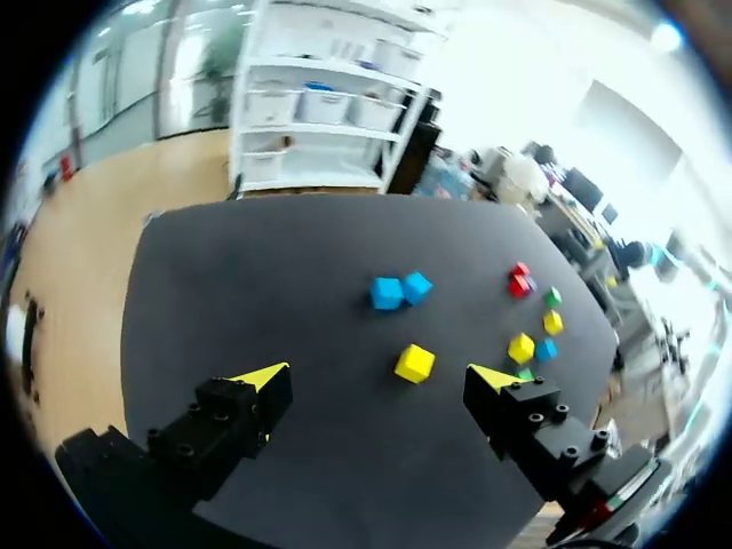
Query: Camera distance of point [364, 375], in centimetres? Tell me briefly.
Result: Seen from the camera, point [364, 375] lies at a depth of 25.4 cm.
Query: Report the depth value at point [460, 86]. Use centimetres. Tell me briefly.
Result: The estimated depth of point [460, 86] from the camera is 170.1 cm.
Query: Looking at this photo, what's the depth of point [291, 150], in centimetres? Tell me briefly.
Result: The camera sees point [291, 150] at a depth of 166.5 cm.
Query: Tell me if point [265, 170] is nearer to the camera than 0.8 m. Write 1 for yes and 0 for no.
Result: 0
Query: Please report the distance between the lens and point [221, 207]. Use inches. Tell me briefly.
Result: The z-distance from the camera to point [221, 207] is 13.3 in.
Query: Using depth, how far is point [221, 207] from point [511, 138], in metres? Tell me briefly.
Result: Measured point to point, point [221, 207] and point [511, 138] are 3.370 m apart.
